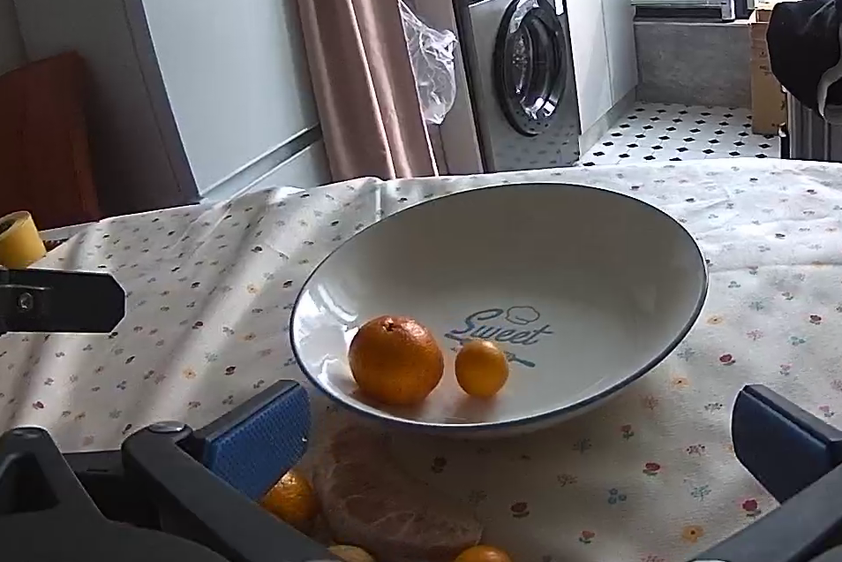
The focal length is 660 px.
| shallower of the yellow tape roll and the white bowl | the white bowl |
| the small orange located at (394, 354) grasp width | 1.7 inches |
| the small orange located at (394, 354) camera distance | 11.0 inches |
